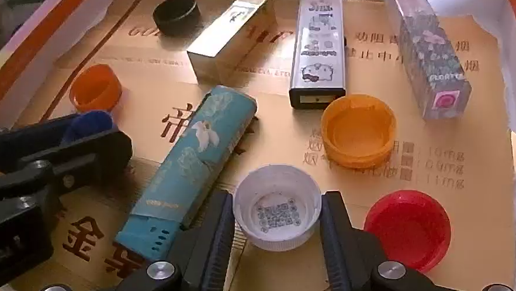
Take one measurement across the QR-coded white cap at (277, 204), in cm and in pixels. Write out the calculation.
Actual size ≈ 3.0 cm
Opposite edges: (277, 164), (277, 250)
Size in pixels = 250 - 164 = 86 px
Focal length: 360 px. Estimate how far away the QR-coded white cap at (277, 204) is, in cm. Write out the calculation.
Depth = focal length × actual size / size in pixels = 360 × 3.0 / 86 = 12.6 cm
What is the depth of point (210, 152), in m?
0.142
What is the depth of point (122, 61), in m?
0.210
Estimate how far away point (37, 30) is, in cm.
20.7
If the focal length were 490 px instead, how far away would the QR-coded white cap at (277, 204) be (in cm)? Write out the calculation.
Depth = focal length × actual size / size in pixels = 490 × 3.0 / 86 = 17.1 cm
